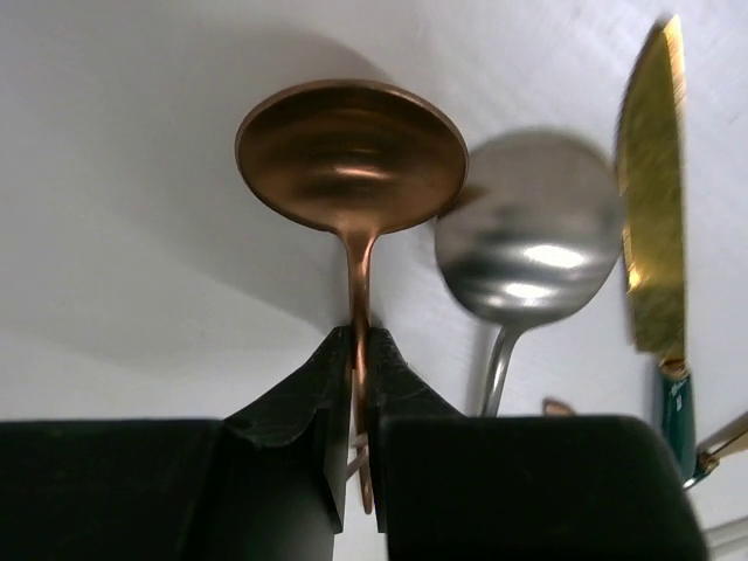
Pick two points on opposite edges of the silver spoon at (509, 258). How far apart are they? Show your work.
Physical size ≈ 4.5 cm
Opposite edges: (451, 210), (573, 312)
Apparent size = √((573 − 451)² + (312 − 210)²) = 159 px
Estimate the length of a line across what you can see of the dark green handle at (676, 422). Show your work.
Physical size ≈ 1.2 cm
Opposite edges: (661, 423), (693, 422)
Apparent size = √((693 − 661)² + (423 − 422)²) = 32 px
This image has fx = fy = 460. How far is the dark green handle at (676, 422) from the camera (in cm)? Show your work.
Depth = focal length × physical size ÷ apparent size = 460 × 1.2 ÷ 32 = 17.2 cm
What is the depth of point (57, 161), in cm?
11.2
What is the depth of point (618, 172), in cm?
11.9
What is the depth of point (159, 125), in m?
0.108
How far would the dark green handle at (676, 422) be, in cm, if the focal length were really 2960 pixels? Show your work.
Depth = focal length × physical size ÷ apparent size = 2960 × 1.2 ÷ 32 = 111.0 cm
